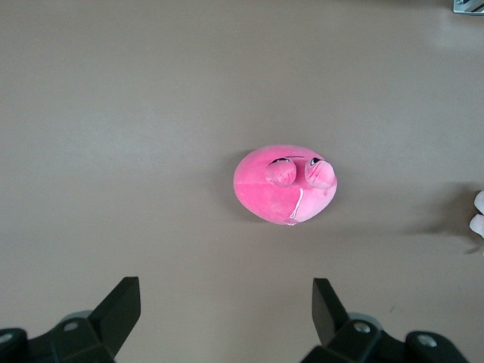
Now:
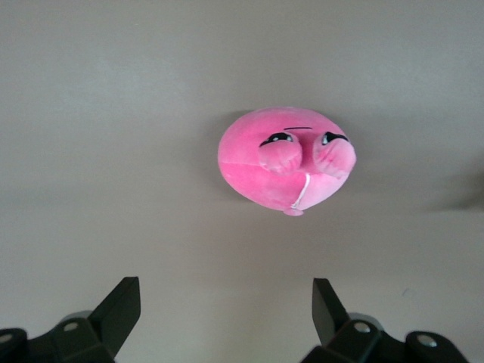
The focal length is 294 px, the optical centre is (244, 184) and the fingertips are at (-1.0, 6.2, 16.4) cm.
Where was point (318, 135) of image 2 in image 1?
[308, 160]
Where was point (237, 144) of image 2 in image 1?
[249, 169]
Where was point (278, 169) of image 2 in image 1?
[280, 179]
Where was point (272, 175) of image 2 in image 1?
[275, 188]
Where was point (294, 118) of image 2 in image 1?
[291, 150]
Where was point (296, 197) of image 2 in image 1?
[293, 208]
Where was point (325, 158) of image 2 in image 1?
[313, 174]
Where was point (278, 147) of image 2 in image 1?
[279, 164]
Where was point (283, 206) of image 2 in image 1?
[284, 217]
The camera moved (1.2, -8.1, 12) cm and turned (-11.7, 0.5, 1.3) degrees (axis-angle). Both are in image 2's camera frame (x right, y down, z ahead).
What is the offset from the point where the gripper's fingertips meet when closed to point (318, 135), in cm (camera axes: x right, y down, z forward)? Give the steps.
In image 1: (308, 160)
Lens distortion: small
With the camera's turn undone = (308, 160) rotated by (11.7, -0.5, -1.3) degrees = (306, 96)
Parallax in y = 96 - 135 = -39 px
Pixels from centre = 96 - 184 = -88 px
Depth = (focal length * move down - pixels from centre * move ahead) / parallax = (294 * (-8.1) - (-88) * 12) / (-39) = (-2381.4 - (-1056)) / (-39) = -1325.4 / (-39) = 34.0 cm
Right of the camera = (x - centre x) * depth / focal length = (318 - 244) * 34.0 / 294 = 8.6 cm
Down from the camera = (y - centre y) * depth / focal length = (135 - 184) * 34.0 / 294 = -5.7 cm
From the fingertips = (right, down, depth) - fingertips = (8.6, -5.7, 34.0) - (-1.0, 6.2, 16.4) = (9.6, -11.9, 17.6) cm
Would the fingertips close on that exact spot? no
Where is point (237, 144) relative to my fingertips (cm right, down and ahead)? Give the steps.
In image 1: (249, 169)
Lens distortion: small
With the camera's turn undone = (249, 169) rotated by (11.7, -0.5, -1.3) degrees = (245, 107)
Parallax in y = 107 - 144 = -37 px
Pixels from centre = 107 - 184 = -77 px
Depth = (focal length * move down - pixels from centre * move ahead) / parallax = (294 * (-8.1) - (-77) * 12) / (-37) = (-2381.4 - (-924)) / (-37) = -1457.4 / (-37) = 39.4 cm
Right of the camera = (x - centre x) * depth / focal length = (237 - 244) * 39.4 / 294 = -0.9 cm
Down from the camera = (y - centre y) * depth / focal length = (144 - 184) * 39.4 / 294 = -5.4 cm
From the fingertips = (right, down, depth) - fingertips = (-0.9, -5.4, 39.4) - (-1.0, 6.2, 16.4) = (0.1, -11.6, 23.0) cm
Would the fingertips close on that exact spot? no
